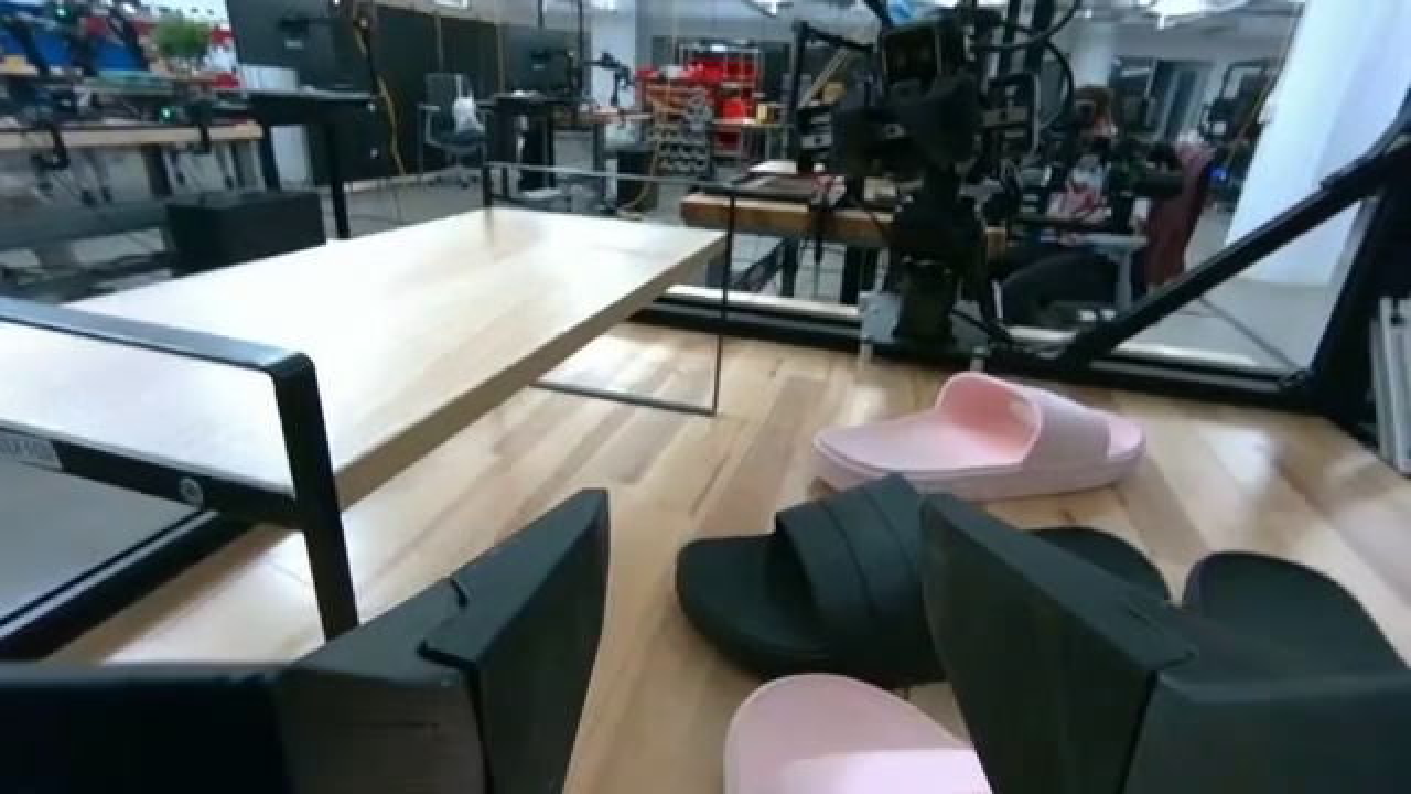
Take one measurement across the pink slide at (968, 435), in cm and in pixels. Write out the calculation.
Real span ≈ 20.4 cm
Opposite edges: (857, 427), (1143, 449)
Span in pixels = √((1143 − 857)² + (449 − 427)²) = 287 px
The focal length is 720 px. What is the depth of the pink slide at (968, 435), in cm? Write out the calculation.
Depth = focal length × real span / span in pixels = 720 × 20.4 / 287 = 51.2 cm
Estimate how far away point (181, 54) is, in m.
3.359
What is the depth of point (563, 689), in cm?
8.3
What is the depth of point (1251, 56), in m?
3.668
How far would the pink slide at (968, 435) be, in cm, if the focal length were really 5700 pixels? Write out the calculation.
Depth = focal length × real span / span in pixels = 5700 × 20.4 / 287 = 405.2 cm
